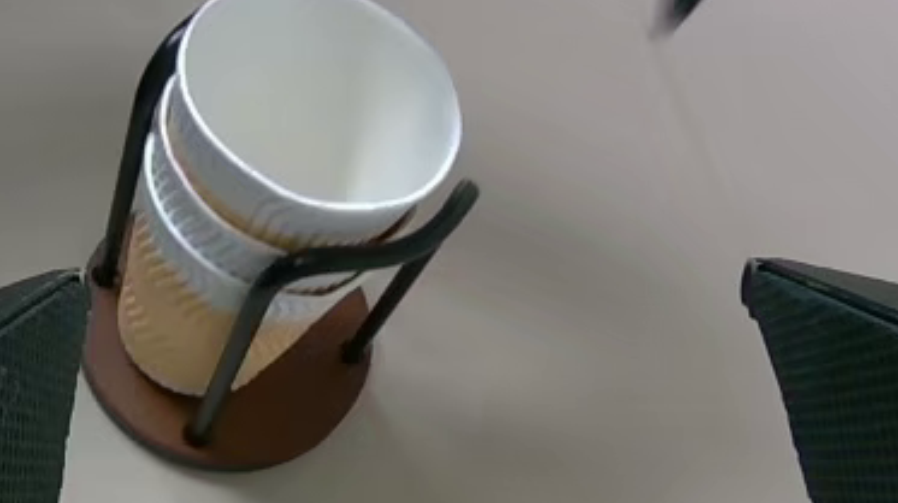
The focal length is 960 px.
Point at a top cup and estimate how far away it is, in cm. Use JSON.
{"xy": [314, 121], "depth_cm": 25.6}
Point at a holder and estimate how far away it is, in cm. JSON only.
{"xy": [304, 393], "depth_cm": 31.6}
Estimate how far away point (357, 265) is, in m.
0.22
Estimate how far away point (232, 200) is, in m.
0.22
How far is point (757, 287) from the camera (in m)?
0.10
